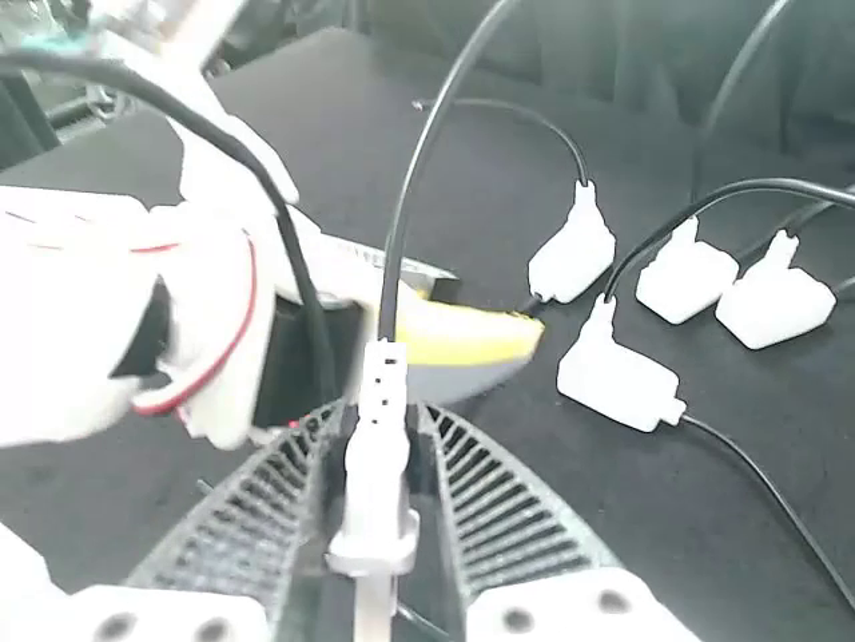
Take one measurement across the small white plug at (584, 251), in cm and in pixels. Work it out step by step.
True size ≈ 3.4 cm
Edges: (555, 234), (608, 265)
Apparent size = √((608 - 555)² + (265 - 234)²) = 61 px
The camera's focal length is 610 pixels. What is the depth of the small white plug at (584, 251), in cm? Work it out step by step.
Distance = focal length × true size / apparent size = 610 × 3.4 / 61 = 34.0 cm
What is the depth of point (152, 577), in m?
0.079
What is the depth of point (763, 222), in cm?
35.1
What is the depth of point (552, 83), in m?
0.512
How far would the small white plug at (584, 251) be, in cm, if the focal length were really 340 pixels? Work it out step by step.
Distance = focal length × true size / apparent size = 340 × 3.4 / 61 = 19.0 cm
